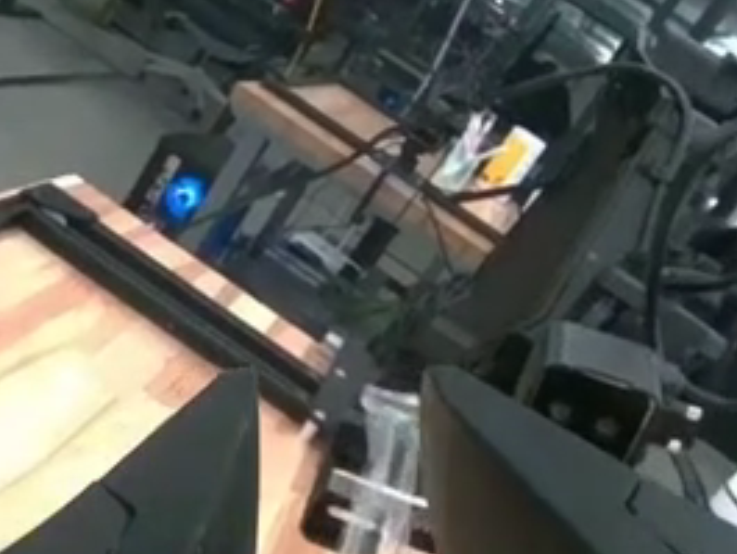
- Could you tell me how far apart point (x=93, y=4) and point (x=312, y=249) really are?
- ~2.45 metres
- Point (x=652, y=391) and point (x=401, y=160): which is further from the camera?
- point (x=401, y=160)
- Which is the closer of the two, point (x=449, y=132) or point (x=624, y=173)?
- point (x=624, y=173)
